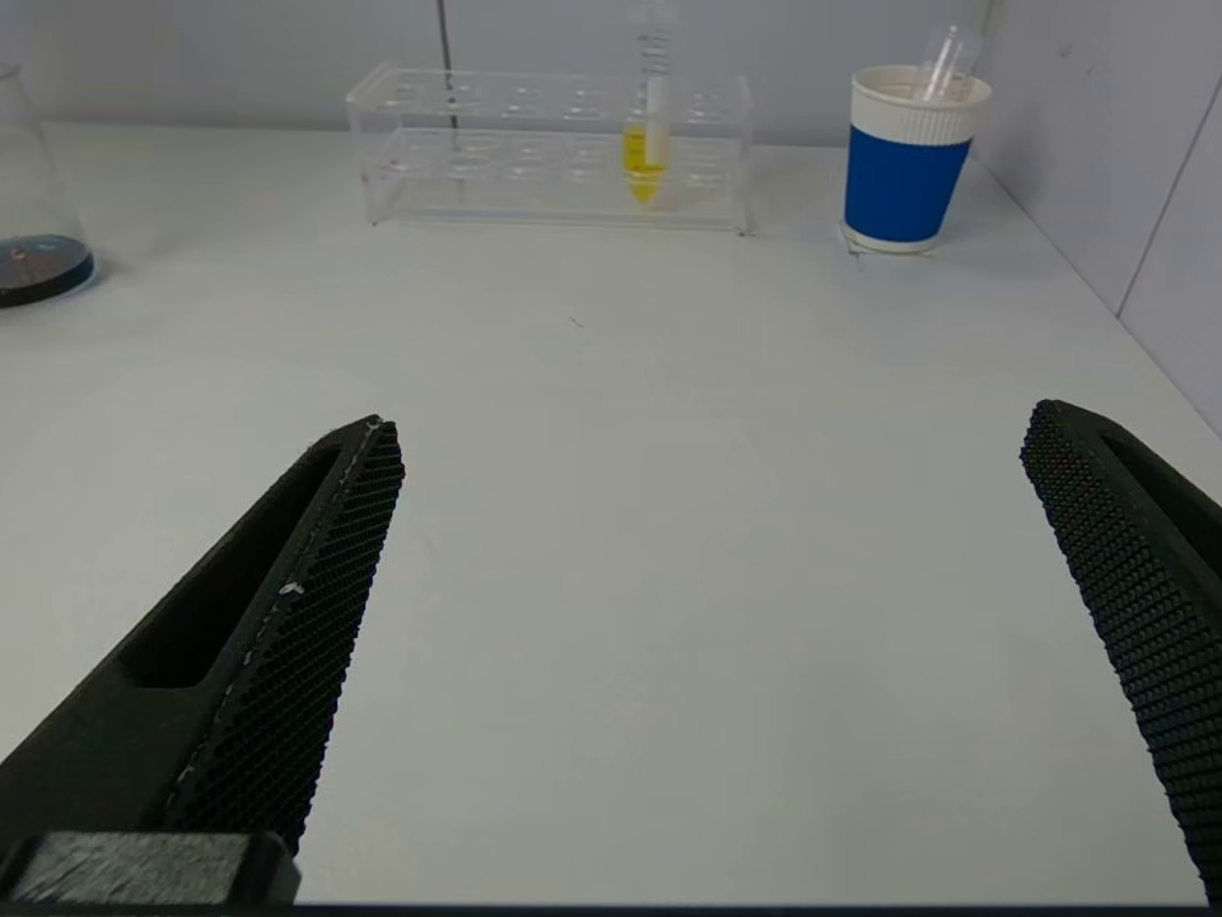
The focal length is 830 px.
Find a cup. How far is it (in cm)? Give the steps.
Location: (912, 131)
Opposite edges: (910, 253), (921, 99)
Size in pixels = √((921 − 910)² + (253 − 99)²) = 154 px
Actual size ≈ 9.0 cm
Depth = focal length × actual size / size in pixels = 830 × 9.0 / 154 = 48.5 cm
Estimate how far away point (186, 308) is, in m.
0.425
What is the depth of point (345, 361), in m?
0.392
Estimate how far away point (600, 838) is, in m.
0.219
